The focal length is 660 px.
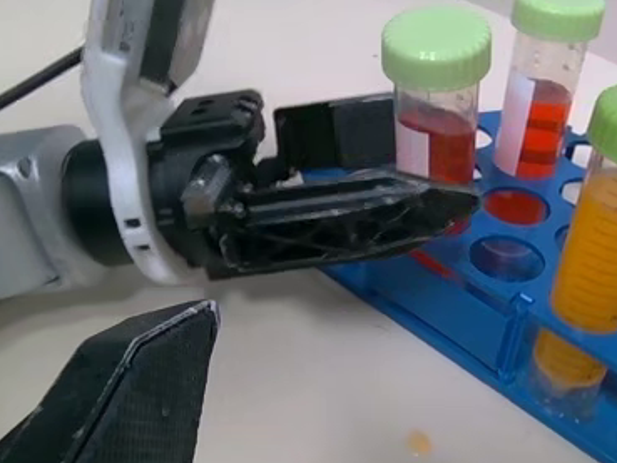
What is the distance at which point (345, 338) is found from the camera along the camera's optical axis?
261mm

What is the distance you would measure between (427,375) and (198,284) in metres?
0.105

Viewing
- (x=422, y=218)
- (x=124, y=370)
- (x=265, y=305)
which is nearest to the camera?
(x=124, y=370)

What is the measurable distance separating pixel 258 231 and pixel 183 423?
0.431ft

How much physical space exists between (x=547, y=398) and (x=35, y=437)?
7.85 inches

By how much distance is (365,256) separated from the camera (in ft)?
0.713

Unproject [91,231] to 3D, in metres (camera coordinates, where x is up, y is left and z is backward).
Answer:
(0.000, 0.075, -0.240)

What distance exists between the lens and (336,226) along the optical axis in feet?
0.692

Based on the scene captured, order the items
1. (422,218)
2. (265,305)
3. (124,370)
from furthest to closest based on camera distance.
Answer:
1. (265,305)
2. (422,218)
3. (124,370)

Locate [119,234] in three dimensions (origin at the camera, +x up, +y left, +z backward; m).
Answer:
(-0.001, 0.065, -0.238)

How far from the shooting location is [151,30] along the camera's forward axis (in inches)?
7.92

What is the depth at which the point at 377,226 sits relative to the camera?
21.0cm

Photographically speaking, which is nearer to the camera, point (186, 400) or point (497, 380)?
point (186, 400)

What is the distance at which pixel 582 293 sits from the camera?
0.201 meters

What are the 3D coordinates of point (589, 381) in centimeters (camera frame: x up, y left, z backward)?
(-5.1, -9.6, -21.5)

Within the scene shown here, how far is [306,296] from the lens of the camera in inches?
11.08

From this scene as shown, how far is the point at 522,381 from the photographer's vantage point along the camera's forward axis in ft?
0.759

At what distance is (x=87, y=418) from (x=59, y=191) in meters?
0.186

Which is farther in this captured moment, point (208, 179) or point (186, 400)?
point (208, 179)

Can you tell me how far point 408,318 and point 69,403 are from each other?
20.4 cm

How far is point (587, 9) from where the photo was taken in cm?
24.0

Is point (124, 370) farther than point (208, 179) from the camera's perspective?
No
